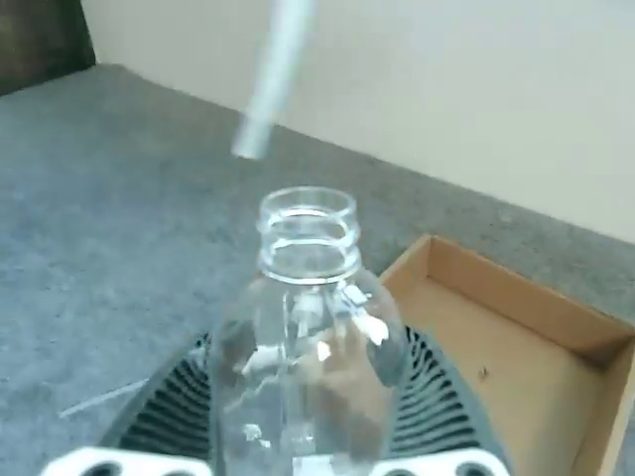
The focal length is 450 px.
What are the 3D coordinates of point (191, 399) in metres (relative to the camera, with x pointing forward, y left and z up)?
(0.090, 0.028, -0.032)

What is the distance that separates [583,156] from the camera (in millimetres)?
389

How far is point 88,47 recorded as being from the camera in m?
0.654

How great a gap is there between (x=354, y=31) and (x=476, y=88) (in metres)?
0.130

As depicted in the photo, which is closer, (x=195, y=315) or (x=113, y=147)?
(x=195, y=315)

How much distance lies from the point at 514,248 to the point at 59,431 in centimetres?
35.3

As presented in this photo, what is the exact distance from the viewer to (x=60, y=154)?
0.470 m

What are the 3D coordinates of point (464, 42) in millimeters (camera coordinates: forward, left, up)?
(390, -118, 171)

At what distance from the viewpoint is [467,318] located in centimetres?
32.2

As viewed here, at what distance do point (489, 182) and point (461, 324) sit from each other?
18.3 cm

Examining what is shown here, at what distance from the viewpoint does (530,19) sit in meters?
0.357

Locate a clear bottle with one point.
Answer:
(309, 328)

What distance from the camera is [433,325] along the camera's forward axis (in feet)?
1.037

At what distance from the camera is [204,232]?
385 millimetres

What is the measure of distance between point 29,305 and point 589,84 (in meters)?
0.457

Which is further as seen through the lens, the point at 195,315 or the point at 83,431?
the point at 195,315

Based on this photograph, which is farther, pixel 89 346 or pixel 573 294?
pixel 573 294

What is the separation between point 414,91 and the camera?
0.436 metres
